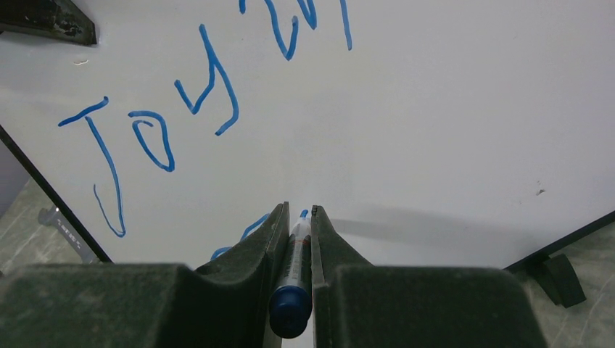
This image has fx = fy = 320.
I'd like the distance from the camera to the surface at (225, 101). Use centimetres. Approx. 18.7 centimetres.
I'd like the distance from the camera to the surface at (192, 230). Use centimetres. Approx. 20.4 centimetres.
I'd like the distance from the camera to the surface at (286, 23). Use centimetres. Approx. 17.7 centimetres.
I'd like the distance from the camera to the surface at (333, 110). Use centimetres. Approx. 18.5 centimetres.
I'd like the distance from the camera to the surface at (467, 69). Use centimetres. Approx. 17.7 centimetres.
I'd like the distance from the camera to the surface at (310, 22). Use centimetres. Approx. 17.7 centimetres.
